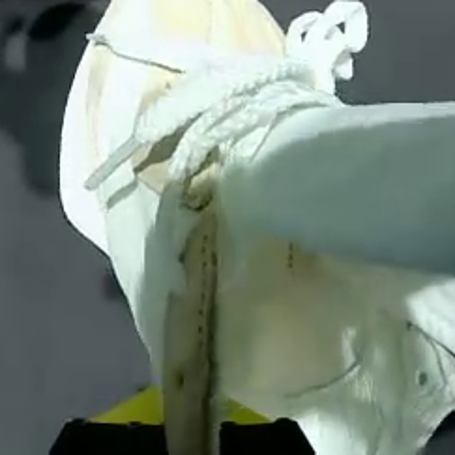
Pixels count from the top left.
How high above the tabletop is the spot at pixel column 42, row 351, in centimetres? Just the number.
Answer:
0.0
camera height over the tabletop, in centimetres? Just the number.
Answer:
24.9
